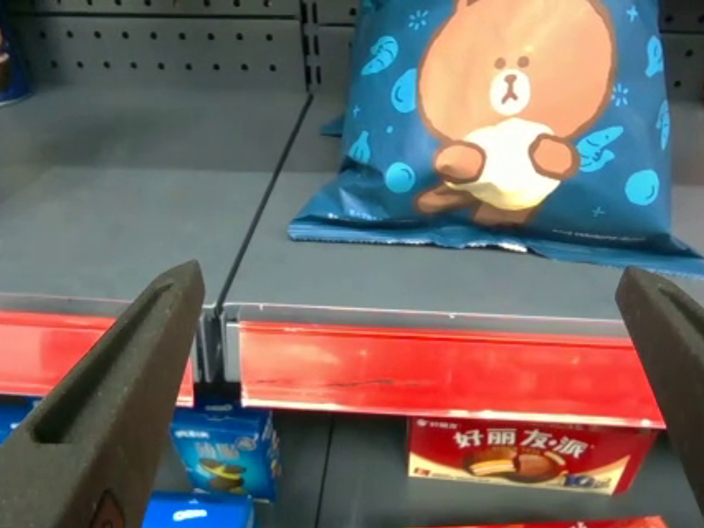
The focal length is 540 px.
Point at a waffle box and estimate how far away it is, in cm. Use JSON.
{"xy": [546, 456], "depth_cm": 59.3}
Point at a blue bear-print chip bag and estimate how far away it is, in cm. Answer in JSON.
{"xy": [504, 129], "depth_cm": 24.9}
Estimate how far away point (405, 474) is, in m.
0.632
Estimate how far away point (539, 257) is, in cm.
28.9
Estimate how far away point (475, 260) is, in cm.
28.5
